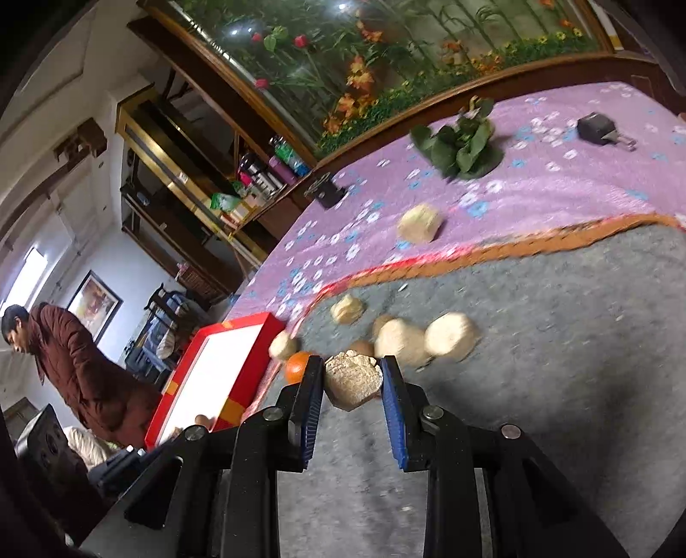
[request] camera to the beige crumbly chunk @ column 353, row 379 distance pls
Use cm. Round it.
[reply] As far as I can tell, the beige crumbly chunk @ column 353, row 379 is 11 cm from the camera.
[request] distance from camera to the grey mat @ column 558, row 365 (cm)? Round it.
[reply] From the viewpoint of this photo, the grey mat @ column 558, row 365 is 11 cm away.
[request] Let me know the depth of the spot at column 388, row 519. Use cm. Round it.
[reply] Looking through the camera, the spot at column 388, row 519 is about 11 cm away.
[request] Which is farther out, the spot at column 525, row 124 or the spot at column 335, row 365?
[reply] As for the spot at column 525, row 124 and the spot at column 335, row 365, the farther away is the spot at column 525, row 124.
[request] Can you see whether the spot at column 226, row 361 or the spot at column 492, row 298 is farther from the camera?
[reply] In this photo, of the spot at column 226, row 361 and the spot at column 492, row 298, the more distant one is the spot at column 226, row 361.
[request] When you look at this photo, can you tell me which of the two, the spot at column 146, row 231 or the spot at column 449, row 126, is positioned farther away from the camera that took it?
[reply] Comparing the spot at column 449, row 126 and the spot at column 146, row 231, the more distant object is the spot at column 146, row 231.
